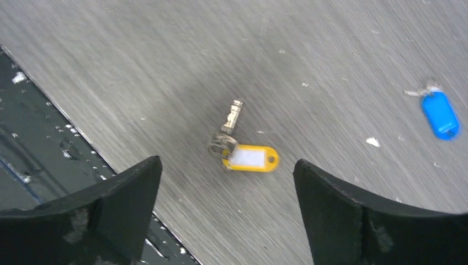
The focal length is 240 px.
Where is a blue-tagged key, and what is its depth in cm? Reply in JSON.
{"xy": [440, 115], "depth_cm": 21.5}
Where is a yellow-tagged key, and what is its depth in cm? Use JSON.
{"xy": [251, 158], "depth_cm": 20.7}
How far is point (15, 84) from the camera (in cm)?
18.8
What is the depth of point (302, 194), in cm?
13.2
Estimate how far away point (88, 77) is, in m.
0.193
